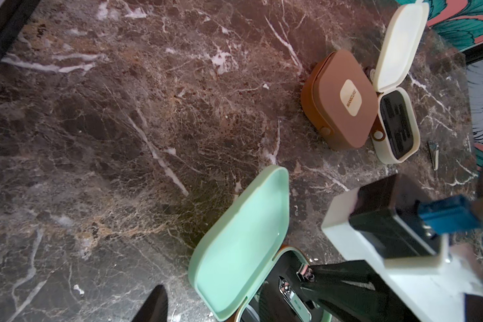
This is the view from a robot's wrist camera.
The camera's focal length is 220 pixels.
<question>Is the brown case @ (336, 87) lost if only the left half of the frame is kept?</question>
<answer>yes</answer>
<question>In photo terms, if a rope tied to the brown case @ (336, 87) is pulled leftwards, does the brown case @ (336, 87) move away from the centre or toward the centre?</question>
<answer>toward the centre</answer>
